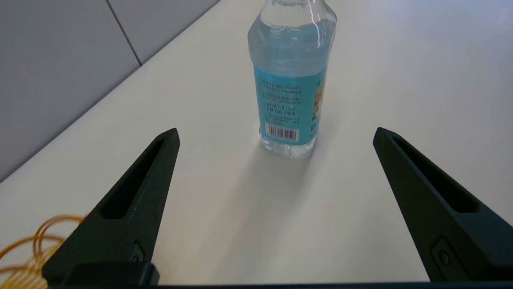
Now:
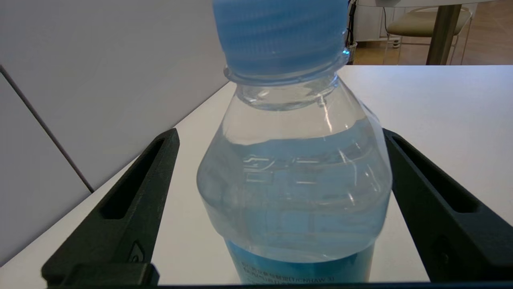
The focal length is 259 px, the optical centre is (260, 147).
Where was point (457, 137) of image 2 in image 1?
[419, 50]
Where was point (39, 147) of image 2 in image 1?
[107, 22]
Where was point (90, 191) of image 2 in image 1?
[139, 63]
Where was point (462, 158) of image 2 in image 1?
[415, 65]
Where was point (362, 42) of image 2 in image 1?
out of view
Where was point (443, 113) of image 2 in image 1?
[419, 30]
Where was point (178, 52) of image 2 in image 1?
out of view
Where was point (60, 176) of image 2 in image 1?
[121, 48]
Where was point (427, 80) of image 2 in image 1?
out of view
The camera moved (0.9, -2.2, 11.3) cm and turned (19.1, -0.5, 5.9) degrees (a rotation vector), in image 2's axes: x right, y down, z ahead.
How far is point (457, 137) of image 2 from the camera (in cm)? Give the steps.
In image 1: (419, 50)
Lens distortion: small
Without the rotation = (419, 50) rotated by (-19.1, 0.5, -5.9) degrees = (405, 126)
Disparity in x = 405 - 457 = -52 px
Pixels from centre = 405 - 260 = 145 px
Depth = (focal length * move right - pixels from centre * move ahead) / disparity = (259 * 0.9 - 145 * 11.3) / (-52) = (233.1 - 1638.5) / (-52) = -1405.4 / (-52) = 27.0 cm
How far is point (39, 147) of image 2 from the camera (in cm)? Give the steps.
In image 1: (107, 22)
Lens distortion: small
Without the rotation = (107, 22) rotated by (-19.1, 0.5, -5.9) degrees = (116, 131)
Disparity in x = 116 - 39 = 77 px
Pixels from centre = 116 - 260 = -144 px
Depth = (focal length * move right - pixels from centre * move ahead) / disparity = (259 * 0.9 - (-144) * 11.3) / 77 = (233.1 - (-1627.2)) / 77 = 1860.3 / 77 = 24.2 cm
